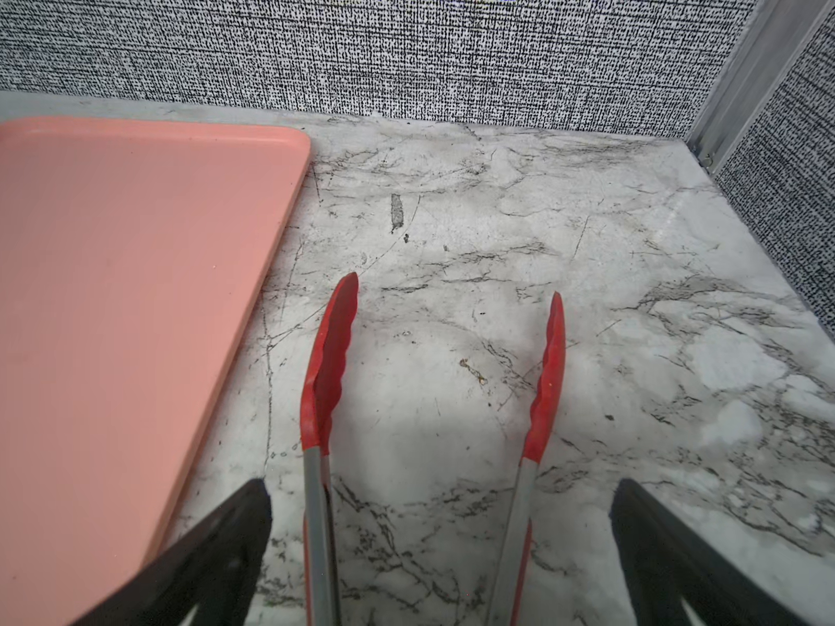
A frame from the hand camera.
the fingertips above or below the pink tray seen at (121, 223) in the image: below
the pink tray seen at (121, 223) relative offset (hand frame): left: 221 mm / up: 23 mm / forward: 182 mm
